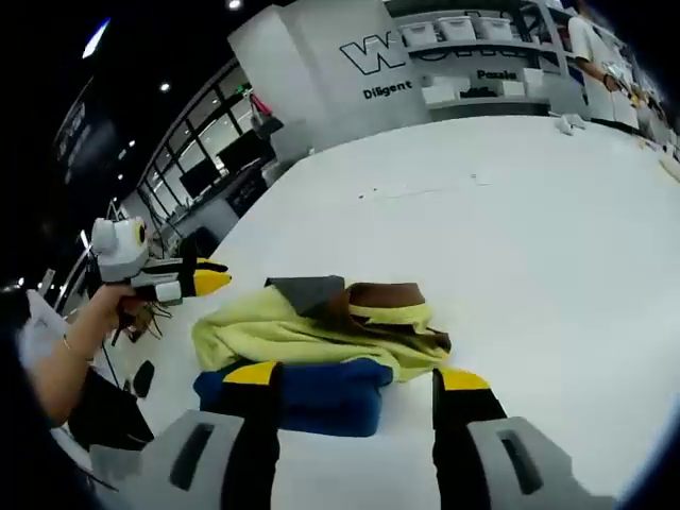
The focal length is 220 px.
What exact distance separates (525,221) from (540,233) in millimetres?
30

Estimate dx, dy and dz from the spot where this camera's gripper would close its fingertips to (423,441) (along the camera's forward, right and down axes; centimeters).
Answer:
(0.4, 4.5, 8.4)

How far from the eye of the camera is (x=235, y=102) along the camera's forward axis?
2.544 metres

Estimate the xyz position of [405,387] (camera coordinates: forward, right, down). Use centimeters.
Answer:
(17.2, 4.7, 10.6)

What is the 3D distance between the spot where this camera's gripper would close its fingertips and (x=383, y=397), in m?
0.078

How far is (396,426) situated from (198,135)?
4810 mm

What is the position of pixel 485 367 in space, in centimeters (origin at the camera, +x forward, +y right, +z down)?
(15.4, 11.4, 8.7)

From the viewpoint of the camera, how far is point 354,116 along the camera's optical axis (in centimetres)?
213.2

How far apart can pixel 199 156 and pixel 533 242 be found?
16.191ft

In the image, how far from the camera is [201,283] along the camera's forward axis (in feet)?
0.733

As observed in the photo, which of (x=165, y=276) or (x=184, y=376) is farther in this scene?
(x=184, y=376)

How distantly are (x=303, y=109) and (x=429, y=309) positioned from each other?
255.0cm

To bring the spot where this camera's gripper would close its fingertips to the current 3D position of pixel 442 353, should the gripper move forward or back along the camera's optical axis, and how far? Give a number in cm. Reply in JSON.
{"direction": "forward", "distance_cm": 4.3}

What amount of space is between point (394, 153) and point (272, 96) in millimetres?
2257

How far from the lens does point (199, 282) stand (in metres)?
0.222

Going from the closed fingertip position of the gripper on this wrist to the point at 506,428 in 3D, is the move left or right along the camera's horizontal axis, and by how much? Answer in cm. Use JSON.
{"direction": "right", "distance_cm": 4.1}

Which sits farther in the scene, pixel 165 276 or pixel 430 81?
pixel 430 81

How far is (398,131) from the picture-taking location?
0.791m

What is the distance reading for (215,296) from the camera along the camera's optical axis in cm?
40.7

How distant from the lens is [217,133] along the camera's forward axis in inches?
115.82

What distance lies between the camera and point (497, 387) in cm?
13.6

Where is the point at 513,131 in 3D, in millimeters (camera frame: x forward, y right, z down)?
(468, 504, -420)

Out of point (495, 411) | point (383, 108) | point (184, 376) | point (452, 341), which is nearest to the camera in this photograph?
point (495, 411)

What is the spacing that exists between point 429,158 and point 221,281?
50.6cm

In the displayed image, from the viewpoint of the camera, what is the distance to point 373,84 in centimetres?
185.3

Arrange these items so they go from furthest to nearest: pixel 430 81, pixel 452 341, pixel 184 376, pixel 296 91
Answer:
pixel 296 91 > pixel 430 81 > pixel 184 376 > pixel 452 341

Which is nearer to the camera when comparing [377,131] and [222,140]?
[377,131]
